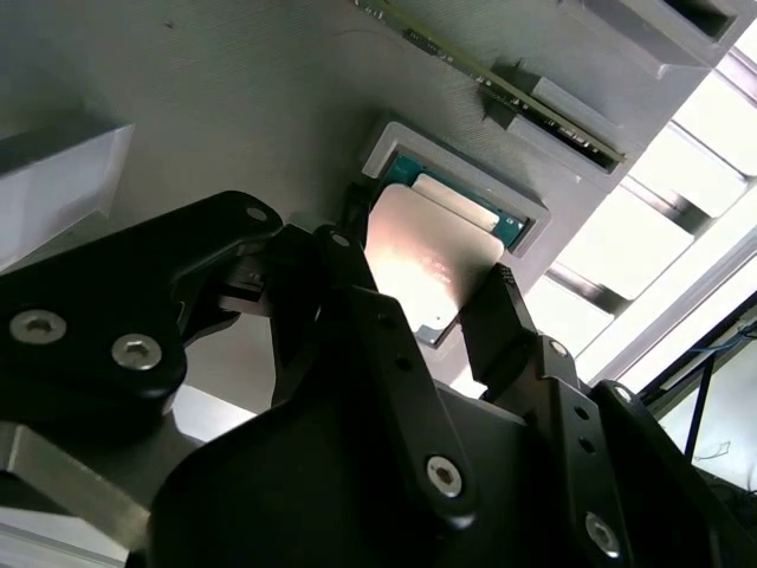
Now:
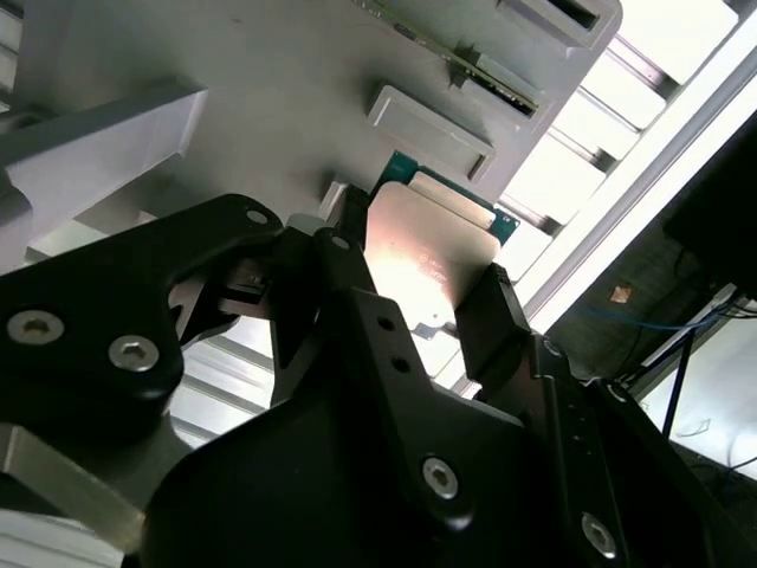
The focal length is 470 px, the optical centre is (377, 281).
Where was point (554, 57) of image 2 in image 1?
[638, 77]
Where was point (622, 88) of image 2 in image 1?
[730, 120]
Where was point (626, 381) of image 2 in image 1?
[643, 400]
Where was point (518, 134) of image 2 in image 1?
[580, 186]
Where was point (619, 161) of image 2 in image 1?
[714, 219]
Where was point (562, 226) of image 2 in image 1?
[627, 302]
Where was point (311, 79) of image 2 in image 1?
[282, 111]
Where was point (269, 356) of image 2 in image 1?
hidden
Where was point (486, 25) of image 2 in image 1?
[541, 31]
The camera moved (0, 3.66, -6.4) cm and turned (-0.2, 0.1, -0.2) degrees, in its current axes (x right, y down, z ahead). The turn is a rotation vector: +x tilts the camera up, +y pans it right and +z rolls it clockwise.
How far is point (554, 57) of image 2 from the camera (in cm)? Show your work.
Match in image 1: (638, 77)
Lens distortion: small
With the camera's turn undone = (638, 77) rotated by (0.2, -0.1, 0.2) degrees = (638, 76)
Disparity in x = 638 - 554 = 84 px
Pixels from centre = 638 - 377 = 261 px
Depth = (focal length * move right - pixels from centre * move ahead) / disparity = (470 * 0 - 261 * (-6.4)) / 84 = (0 - (-1670.4)) / 84 = 1670.4 / 84 = 19.9 cm
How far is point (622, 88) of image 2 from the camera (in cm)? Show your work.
Match in image 1: (730, 120)
Lens distortion: small
With the camera's turn undone = (730, 120) rotated by (0.2, -0.1, 0.2) degrees = (730, 120)
Disparity in x = 730 - 622 = 108 px
Pixels from centre = 730 - 377 = 353 px
Depth = (focal length * move right - pixels from centre * move ahead) / disparity = (470 * 0 - 353 * (-6.4)) / 108 = (0 - (-2259.2)) / 108 = 2259.2 / 108 = 20.9 cm
